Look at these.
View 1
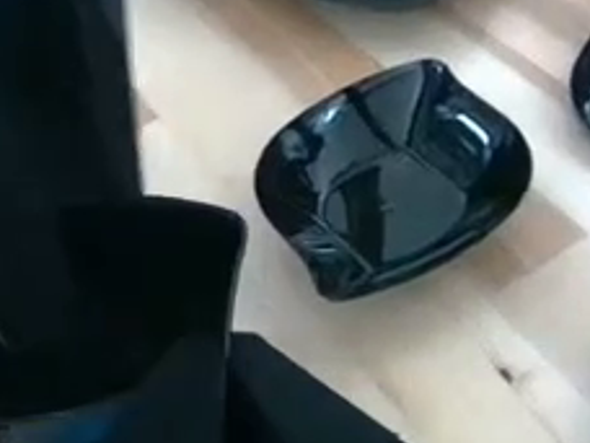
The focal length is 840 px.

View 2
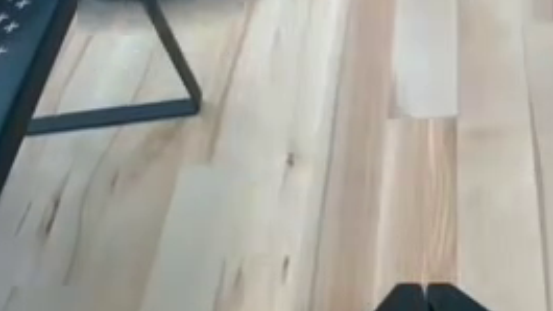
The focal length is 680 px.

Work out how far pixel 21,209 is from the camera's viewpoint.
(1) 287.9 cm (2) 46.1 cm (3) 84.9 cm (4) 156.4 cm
2
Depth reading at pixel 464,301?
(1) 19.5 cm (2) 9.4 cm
2
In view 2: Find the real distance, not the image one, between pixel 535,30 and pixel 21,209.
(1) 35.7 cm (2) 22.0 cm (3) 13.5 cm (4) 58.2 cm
1
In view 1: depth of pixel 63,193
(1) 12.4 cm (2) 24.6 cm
1
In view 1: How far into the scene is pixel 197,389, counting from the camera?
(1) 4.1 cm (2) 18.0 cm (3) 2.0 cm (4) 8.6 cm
4
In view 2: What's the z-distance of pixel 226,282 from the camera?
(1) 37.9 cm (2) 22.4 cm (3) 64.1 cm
1
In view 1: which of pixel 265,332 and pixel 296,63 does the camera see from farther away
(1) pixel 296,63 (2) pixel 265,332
1
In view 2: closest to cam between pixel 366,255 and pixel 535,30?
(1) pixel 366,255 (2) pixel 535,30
1
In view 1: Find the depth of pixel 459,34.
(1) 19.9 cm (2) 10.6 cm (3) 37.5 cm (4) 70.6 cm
3
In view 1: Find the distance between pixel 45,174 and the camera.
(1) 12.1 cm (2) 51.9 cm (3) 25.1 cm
1
